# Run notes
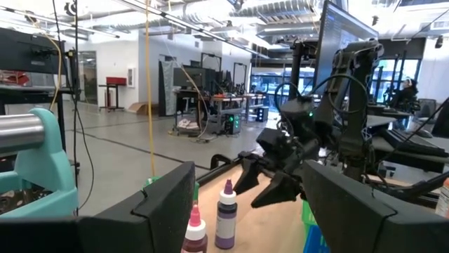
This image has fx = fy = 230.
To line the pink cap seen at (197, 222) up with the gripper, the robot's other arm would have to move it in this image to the right.
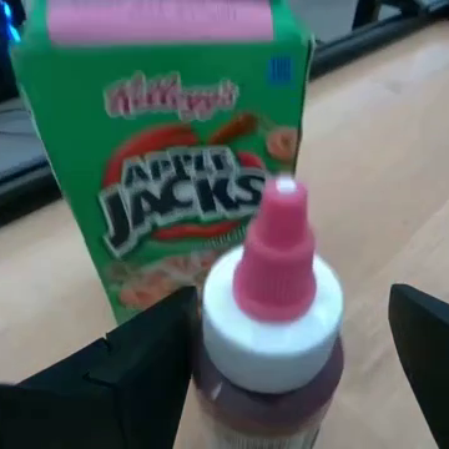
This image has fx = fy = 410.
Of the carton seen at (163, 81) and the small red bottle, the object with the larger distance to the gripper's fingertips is the carton.
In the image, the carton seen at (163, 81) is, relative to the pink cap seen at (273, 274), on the left.
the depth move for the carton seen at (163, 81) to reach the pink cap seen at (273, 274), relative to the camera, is closer
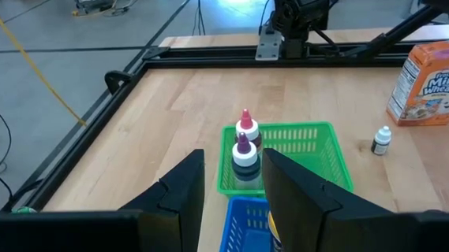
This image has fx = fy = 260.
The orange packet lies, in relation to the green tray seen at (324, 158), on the right side of it in the image.
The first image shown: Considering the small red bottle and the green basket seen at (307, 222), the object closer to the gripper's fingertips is the small red bottle.
